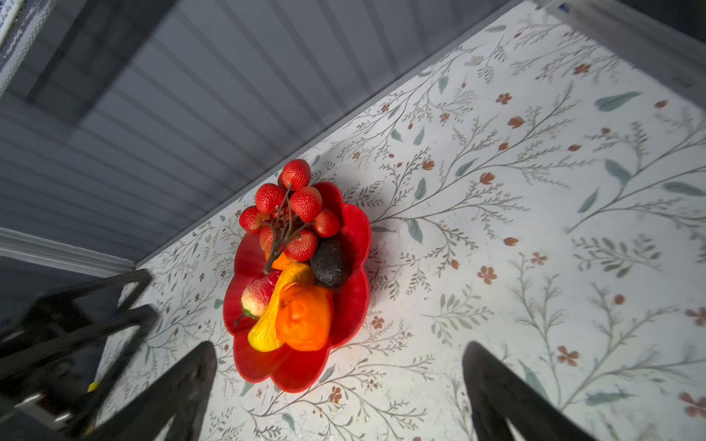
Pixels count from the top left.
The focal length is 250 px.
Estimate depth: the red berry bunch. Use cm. 30.9 cm
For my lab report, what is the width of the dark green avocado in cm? 4.6 cm
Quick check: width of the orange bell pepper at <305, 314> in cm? 6.2 cm
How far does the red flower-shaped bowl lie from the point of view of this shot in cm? 28.4 cm
